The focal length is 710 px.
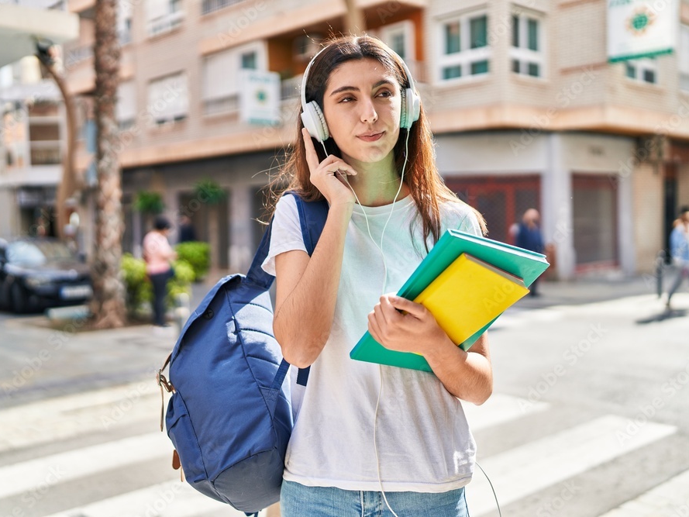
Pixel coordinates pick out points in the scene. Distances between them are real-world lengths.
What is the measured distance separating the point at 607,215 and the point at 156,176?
52.1 feet

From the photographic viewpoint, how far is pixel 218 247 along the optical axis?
959 inches

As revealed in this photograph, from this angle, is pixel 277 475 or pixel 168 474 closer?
pixel 277 475

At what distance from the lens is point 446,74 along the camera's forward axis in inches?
708

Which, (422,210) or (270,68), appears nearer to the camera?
(422,210)

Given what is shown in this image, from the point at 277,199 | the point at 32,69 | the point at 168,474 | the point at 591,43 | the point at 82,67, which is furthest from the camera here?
the point at 32,69

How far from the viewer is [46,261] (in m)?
14.6

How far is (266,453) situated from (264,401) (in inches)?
4.4

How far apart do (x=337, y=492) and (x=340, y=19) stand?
1839 centimetres

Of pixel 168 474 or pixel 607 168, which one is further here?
pixel 607 168

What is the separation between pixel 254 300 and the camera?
5.64 ft

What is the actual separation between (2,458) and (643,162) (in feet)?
63.2

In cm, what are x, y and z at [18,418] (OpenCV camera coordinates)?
(-284, 139, 618)

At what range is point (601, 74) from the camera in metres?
17.6

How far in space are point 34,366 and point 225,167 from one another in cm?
1569

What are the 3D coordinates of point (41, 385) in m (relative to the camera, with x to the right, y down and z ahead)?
(-3.14, 1.32, 7.36)

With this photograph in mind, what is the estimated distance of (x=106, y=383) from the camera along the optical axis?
748cm

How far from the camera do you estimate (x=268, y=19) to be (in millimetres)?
20788

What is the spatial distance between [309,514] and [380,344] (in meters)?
0.44

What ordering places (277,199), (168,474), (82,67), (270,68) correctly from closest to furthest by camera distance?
1. (277,199)
2. (168,474)
3. (270,68)
4. (82,67)

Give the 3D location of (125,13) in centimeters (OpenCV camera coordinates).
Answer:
(-803, -896, 2598)

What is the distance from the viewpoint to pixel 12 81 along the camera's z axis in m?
34.6

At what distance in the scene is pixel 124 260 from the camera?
1233 centimetres
